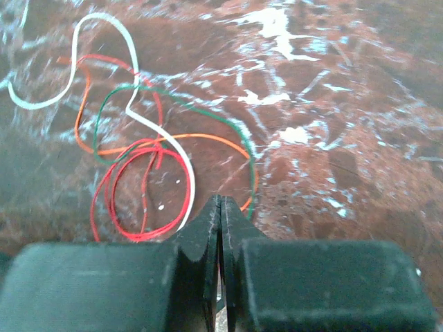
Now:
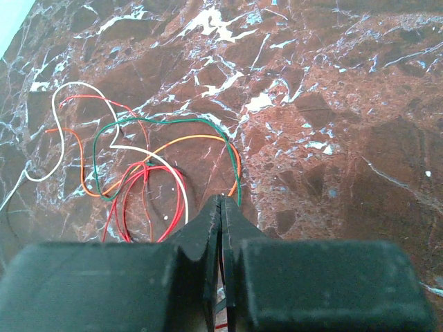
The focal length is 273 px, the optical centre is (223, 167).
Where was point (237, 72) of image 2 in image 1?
[284, 93]
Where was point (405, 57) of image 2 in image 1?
[439, 160]
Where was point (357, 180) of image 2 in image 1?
hidden
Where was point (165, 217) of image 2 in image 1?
[161, 207]
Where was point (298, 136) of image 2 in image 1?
[320, 187]
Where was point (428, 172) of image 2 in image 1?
[418, 271]
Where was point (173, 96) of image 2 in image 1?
[208, 84]
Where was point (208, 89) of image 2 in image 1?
[246, 95]
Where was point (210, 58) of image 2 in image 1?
[260, 63]
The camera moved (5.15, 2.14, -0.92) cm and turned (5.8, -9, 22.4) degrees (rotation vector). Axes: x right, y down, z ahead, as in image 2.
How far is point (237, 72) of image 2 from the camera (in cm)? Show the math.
Same point in image 1: (284, 93)
Lens distortion: small
Without the rotation = (284, 93) rotated by (-5.8, 9, -22.4) degrees = (299, 93)
Disparity in x = 299 - 237 = 62 px
Pixels from centre = 299 - 223 = 76 px
Depth = (focal length * move right - pixels from centre * move ahead) / disparity = (273 * 5.15 - 76 * (-0.92)) / 62 = (1405.95 - (-69.92)) / 62 = 1475.87 / 62 = 23.8 cm
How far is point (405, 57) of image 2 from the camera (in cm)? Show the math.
Same point in image 1: (439, 160)
Lens distortion: small
Without the rotation = (439, 160) rotated by (-5.8, 9, -22.4) degrees = (497, 86)
Disparity in x = 497 - 405 = 92 px
Pixels from centre = 497 - 223 = 274 px
Depth = (focal length * move right - pixels from centre * move ahead) / disparity = (273 * 5.15 - 274 * (-0.92)) / 92 = (1405.95 - (-252.08)) / 92 = 1658.03 / 92 = 18.0 cm
